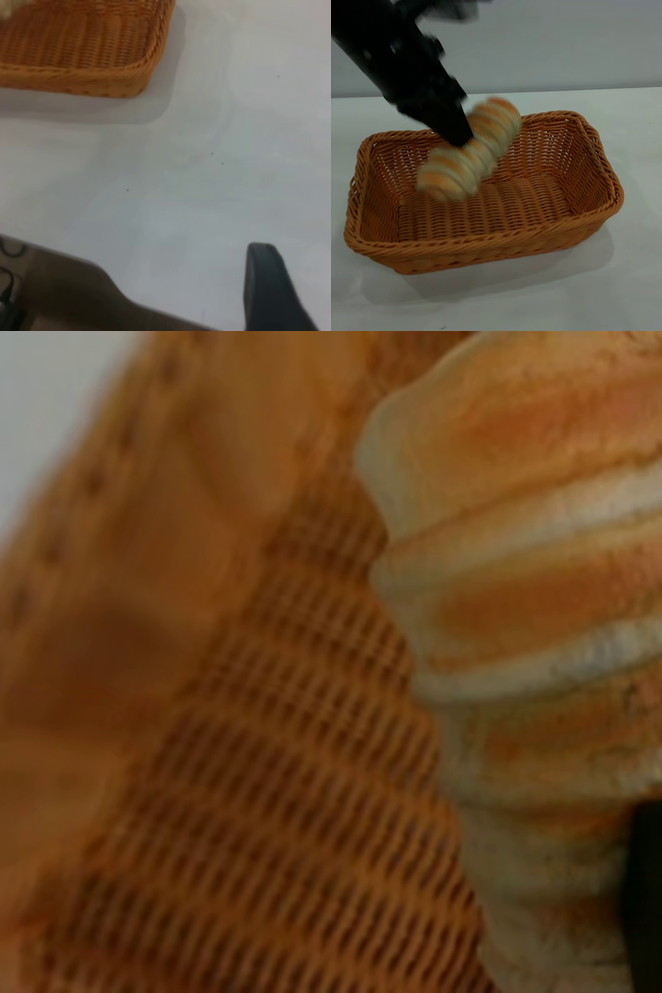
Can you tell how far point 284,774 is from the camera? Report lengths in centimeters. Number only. 24.4
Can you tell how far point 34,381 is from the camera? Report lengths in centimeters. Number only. 25.8
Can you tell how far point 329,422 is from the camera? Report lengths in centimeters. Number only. 25.3
